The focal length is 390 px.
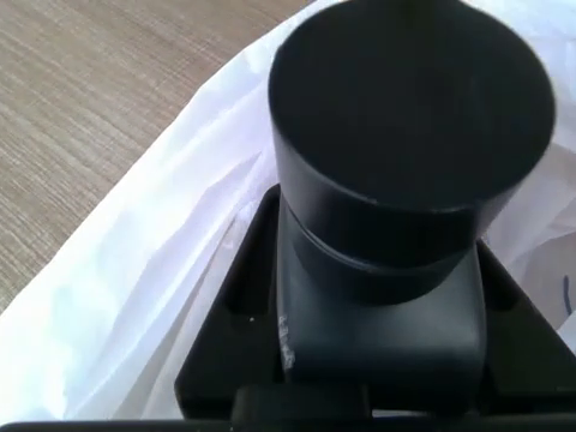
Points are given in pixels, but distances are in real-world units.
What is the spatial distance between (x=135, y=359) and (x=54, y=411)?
0.02 m

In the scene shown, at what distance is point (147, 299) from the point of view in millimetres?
119

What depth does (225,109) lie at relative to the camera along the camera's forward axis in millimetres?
140

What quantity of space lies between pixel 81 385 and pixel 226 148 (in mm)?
81

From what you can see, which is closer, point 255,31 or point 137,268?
point 137,268

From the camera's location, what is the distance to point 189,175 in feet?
0.42

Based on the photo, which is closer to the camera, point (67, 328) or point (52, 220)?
point (67, 328)

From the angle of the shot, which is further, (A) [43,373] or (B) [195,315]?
(B) [195,315]

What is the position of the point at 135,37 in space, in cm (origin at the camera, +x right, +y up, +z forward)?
(-8.5, 10.0, 22.4)

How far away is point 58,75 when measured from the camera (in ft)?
0.72

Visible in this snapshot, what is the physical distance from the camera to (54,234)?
0.18 m

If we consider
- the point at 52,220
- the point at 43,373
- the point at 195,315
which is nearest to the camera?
the point at 43,373

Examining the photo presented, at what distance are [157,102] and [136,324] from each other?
0.13 meters

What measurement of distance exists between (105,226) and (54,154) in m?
0.10

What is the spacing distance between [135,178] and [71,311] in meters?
0.04

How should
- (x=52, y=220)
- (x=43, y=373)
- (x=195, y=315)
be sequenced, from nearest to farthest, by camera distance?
(x=43, y=373) < (x=195, y=315) < (x=52, y=220)

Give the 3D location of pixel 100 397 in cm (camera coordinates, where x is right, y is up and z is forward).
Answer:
(-5.2, -5.1, 11.3)

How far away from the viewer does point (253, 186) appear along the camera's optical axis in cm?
13.6

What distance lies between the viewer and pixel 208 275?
5.12 inches

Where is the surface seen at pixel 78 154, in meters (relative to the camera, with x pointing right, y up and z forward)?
(-0.101, 0.030, 0.196)

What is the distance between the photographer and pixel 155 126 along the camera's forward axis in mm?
197

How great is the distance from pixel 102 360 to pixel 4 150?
0.14 meters

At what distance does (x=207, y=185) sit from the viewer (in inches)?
5.07
